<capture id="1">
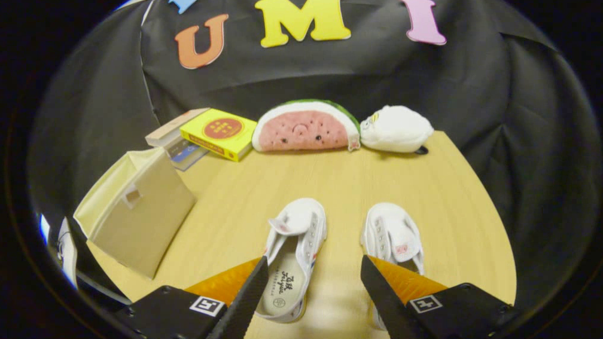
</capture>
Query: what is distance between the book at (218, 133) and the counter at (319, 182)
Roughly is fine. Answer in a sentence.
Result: As the crow flies, the book at (218, 133) to the counter at (319, 182) is 0.38 meters.
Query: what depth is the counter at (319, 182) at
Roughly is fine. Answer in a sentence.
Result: The image puts the counter at (319, 182) at a depth of 0.43 meters.
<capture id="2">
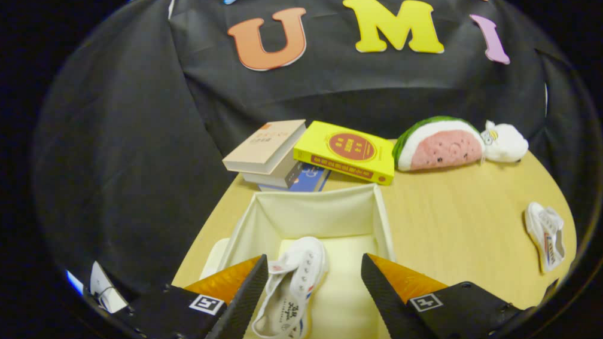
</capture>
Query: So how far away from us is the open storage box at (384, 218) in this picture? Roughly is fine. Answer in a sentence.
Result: The open storage box at (384, 218) has a depth from the camera of 0.23 meters.
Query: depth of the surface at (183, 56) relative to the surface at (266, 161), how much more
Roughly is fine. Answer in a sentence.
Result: From the viewpoint, the surface at (183, 56) is farther than the surface at (266, 161) by approximately 0.14 meters.
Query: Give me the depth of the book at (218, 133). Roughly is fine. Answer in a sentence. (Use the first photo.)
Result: The book at (218, 133) lies at roughly 0.57 meters from the camera.
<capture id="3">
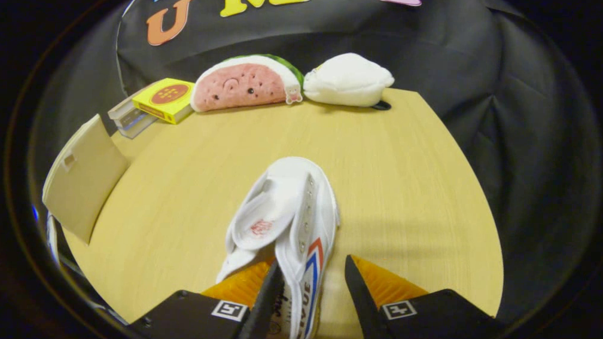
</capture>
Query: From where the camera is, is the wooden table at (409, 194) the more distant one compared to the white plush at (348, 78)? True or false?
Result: false
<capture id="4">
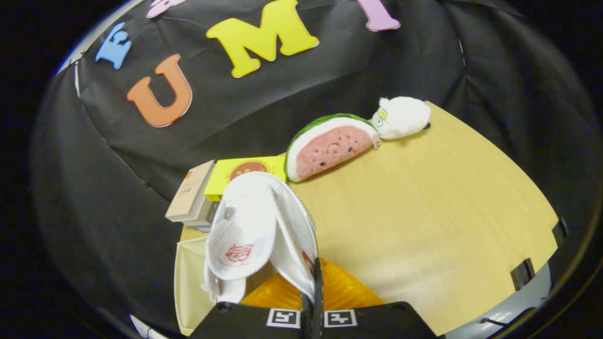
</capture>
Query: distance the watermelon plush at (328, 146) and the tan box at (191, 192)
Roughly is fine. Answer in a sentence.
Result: The distance from the watermelon plush at (328, 146) to the tan box at (191, 192) is 0.51 meters.
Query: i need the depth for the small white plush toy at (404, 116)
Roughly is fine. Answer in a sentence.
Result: The camera is separated from the small white plush toy at (404, 116) by 0.49 meters.
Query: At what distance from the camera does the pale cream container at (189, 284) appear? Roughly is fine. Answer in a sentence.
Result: From where the picture was taken, the pale cream container at (189, 284) is about 0.30 meters away.
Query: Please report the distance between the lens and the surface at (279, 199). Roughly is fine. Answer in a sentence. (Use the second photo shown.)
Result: The range from the camera to the surface at (279, 199) is 0.31 meters.
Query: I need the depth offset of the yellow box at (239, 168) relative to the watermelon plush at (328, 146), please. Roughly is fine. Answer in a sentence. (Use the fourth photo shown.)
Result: Along the viewing axis, the yellow box at (239, 168) lies beyond the watermelon plush at (328, 146) by 0.09 meters.
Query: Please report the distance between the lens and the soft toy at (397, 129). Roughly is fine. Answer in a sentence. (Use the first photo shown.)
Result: The distance between the lens and the soft toy at (397, 129) is 0.43 meters.
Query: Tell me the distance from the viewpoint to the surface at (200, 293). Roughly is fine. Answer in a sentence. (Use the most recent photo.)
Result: The depth of the surface at (200, 293) is 0.31 meters.
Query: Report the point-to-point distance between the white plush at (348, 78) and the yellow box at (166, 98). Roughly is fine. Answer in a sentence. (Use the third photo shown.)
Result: The estimated distance from the yellow box at (166, 98) to the white plush at (348, 78) is 0.54 meters.
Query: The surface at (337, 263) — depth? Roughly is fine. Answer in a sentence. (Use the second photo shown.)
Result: The camera depth at the surface at (337, 263) is 0.31 meters.
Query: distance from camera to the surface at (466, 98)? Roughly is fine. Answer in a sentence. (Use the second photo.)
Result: Along the camera's viewing axis, the surface at (466, 98) is 0.53 meters out.
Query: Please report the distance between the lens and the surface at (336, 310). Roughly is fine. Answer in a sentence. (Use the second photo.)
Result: The image puts the surface at (336, 310) at a depth of 0.22 meters.
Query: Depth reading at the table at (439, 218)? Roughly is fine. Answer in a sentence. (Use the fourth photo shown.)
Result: The table at (439, 218) lies at roughly 0.33 meters from the camera.
